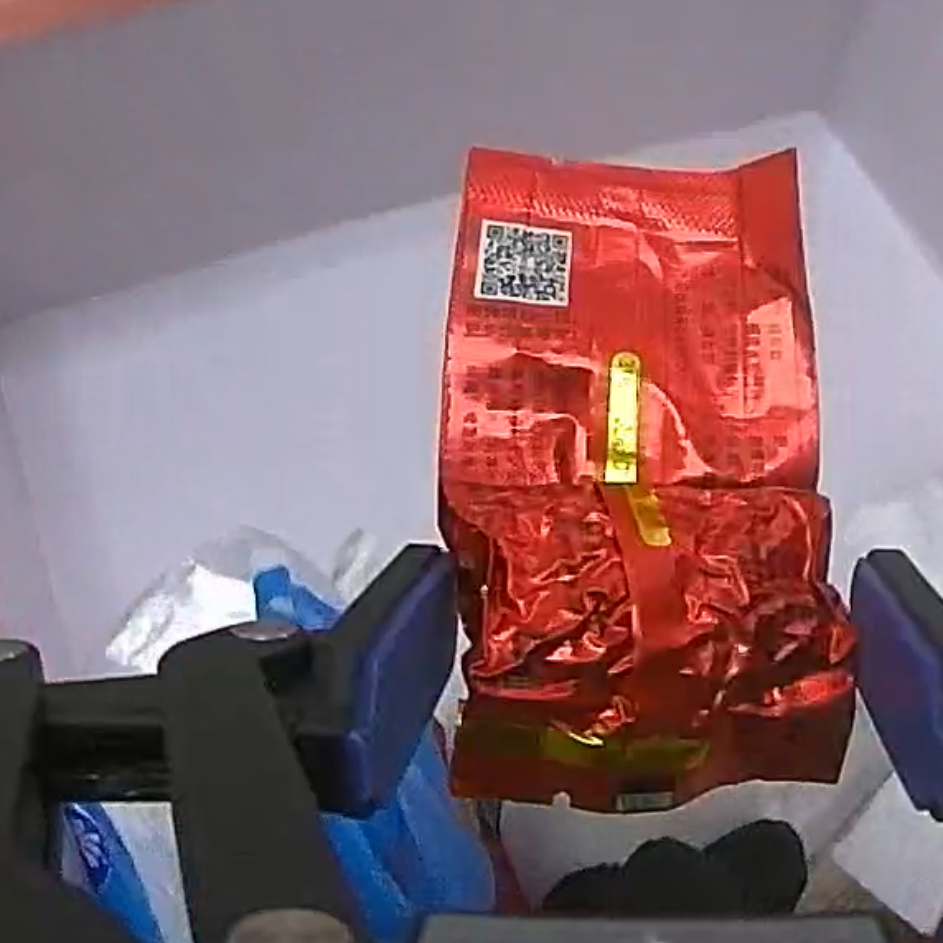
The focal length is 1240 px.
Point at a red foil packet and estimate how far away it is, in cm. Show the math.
Position in the image: (637, 521)
Edge pixels: (440, 486), (816, 467)
Size in pixels = √((816 - 440)² + (486 - 467)²) = 376 px
True size ≈ 5.1 cm
Depth = focal length · true size / size in pixels = 1240 · 5.1 / 376 = 16.8 cm
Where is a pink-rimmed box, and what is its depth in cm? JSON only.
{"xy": [178, 178], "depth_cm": 32.2}
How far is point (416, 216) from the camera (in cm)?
38.3
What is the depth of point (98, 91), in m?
0.283
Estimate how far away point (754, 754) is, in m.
0.144
